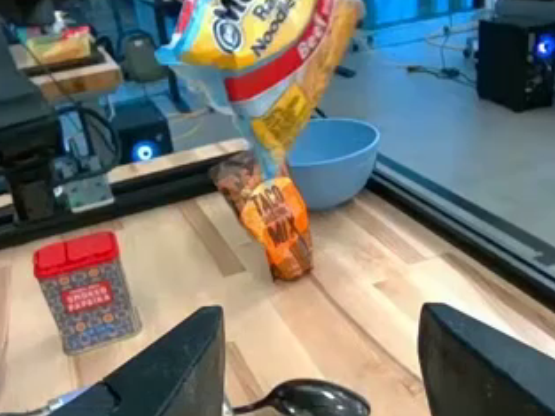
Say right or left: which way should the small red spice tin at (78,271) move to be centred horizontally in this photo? Right
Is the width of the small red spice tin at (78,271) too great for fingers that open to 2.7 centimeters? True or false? True
